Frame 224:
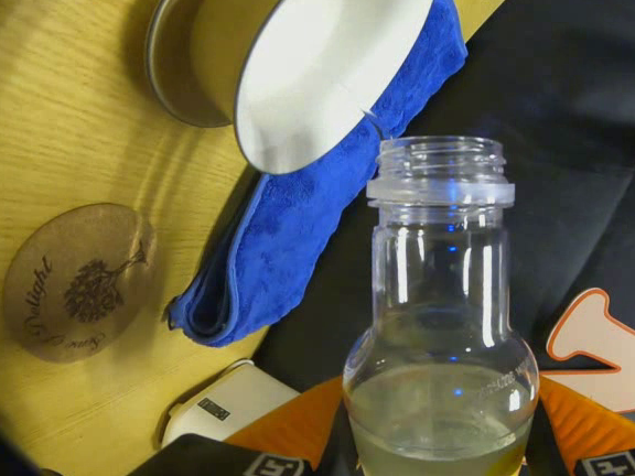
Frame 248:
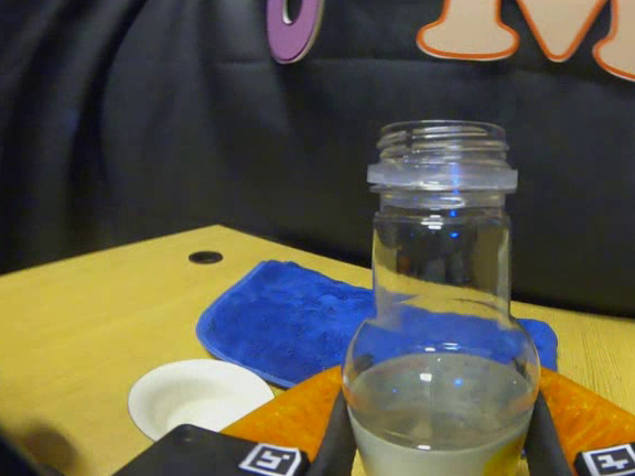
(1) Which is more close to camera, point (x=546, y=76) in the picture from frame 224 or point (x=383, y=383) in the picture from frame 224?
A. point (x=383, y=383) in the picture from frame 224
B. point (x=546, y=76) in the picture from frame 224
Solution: A
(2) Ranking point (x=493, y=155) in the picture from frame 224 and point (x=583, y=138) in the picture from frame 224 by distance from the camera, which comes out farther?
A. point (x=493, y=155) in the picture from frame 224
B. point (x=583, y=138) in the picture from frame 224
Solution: B
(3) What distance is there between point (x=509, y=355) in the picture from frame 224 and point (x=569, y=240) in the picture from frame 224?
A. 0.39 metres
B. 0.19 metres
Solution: A
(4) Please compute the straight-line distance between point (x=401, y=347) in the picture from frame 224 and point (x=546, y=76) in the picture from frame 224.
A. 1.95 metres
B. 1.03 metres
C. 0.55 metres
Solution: C
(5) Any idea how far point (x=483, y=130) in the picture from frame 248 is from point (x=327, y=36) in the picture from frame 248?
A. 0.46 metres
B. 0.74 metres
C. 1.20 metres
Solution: A
